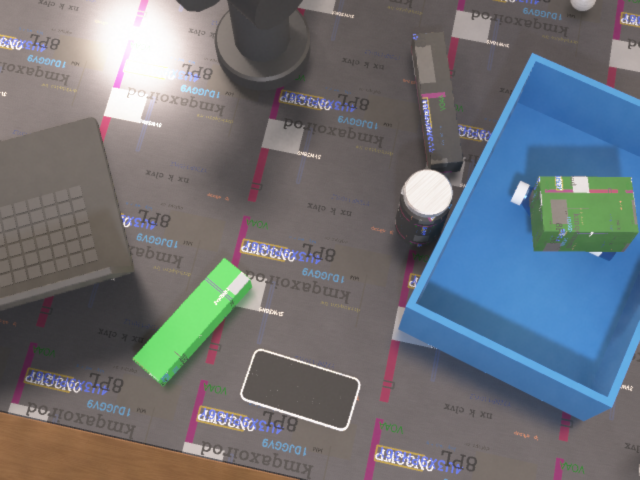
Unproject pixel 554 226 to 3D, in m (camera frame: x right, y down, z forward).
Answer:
(0.281, -0.016, 1.101)

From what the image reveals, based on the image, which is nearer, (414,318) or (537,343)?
(414,318)

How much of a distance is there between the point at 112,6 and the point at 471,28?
52.8 cm

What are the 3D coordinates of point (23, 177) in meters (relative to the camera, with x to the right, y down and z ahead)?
(-0.405, -0.085, 1.256)

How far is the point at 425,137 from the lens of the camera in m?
1.266

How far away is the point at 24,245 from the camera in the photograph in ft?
4.016

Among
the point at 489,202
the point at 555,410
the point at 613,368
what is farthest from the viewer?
the point at 489,202

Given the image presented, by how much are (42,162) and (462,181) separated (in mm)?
578

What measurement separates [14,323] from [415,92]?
0.632 metres

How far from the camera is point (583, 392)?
3.454 feet

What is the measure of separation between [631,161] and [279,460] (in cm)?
62.7

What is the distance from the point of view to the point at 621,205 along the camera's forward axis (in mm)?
1111

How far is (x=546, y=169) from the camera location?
4.155ft

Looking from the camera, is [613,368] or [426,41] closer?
[613,368]

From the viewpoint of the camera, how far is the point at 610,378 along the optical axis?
3.553ft

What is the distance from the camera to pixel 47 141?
4.176ft

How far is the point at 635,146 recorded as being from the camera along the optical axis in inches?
49.36
